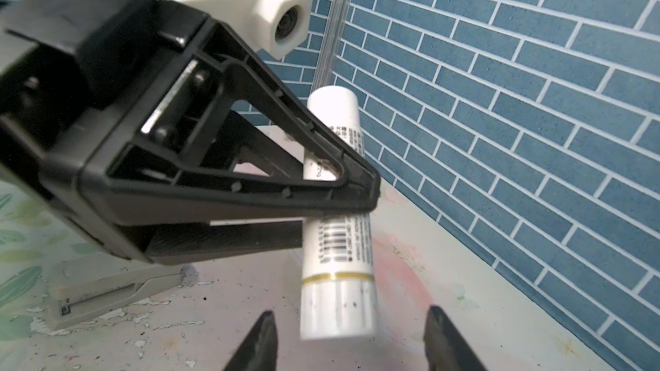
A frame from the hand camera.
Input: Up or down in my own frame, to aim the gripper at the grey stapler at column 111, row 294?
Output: down
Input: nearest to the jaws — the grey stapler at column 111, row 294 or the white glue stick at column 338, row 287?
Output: the white glue stick
